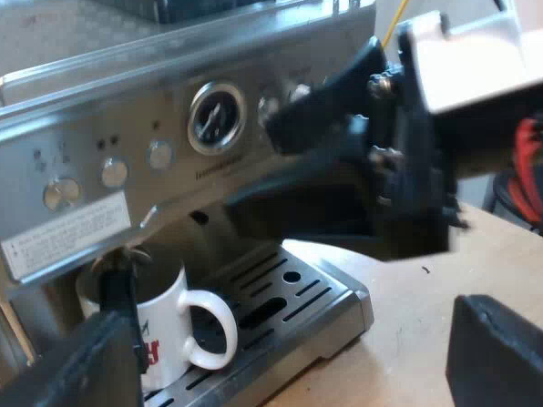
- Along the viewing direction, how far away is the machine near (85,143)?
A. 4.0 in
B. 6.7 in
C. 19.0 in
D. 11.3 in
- D.
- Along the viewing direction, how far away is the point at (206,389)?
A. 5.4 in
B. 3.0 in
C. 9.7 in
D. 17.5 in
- D.
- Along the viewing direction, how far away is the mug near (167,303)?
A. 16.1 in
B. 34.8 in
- A.
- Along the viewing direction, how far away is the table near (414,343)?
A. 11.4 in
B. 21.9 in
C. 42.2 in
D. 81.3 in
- B.
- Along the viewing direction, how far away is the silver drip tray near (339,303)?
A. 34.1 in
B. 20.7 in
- B.
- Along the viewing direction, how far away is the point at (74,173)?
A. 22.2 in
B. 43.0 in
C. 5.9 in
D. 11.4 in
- D.
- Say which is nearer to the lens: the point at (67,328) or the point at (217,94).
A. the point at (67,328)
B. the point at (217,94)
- B.
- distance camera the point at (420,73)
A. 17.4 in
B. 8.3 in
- B.
